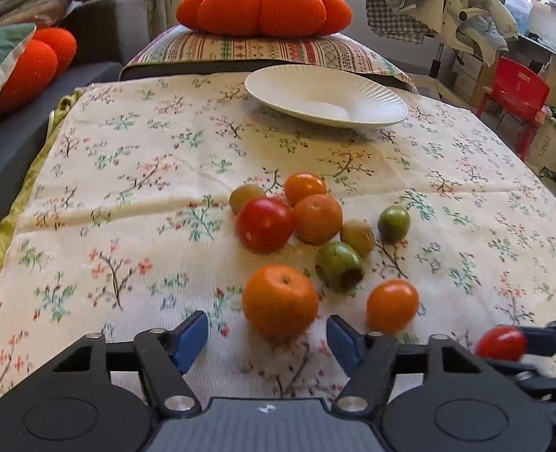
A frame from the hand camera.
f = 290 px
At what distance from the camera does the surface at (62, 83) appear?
The camera is separated from the surface at (62, 83) by 37.3 centimeters.
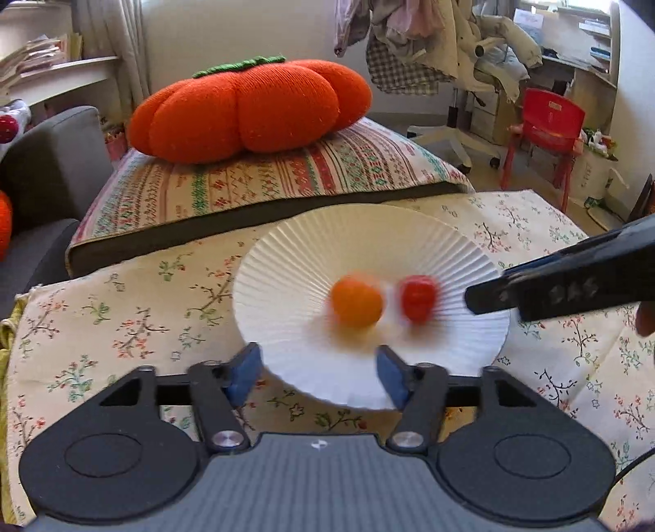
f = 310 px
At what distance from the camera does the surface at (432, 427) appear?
The camera is separated from the surface at (432, 427) by 6.4 centimeters.
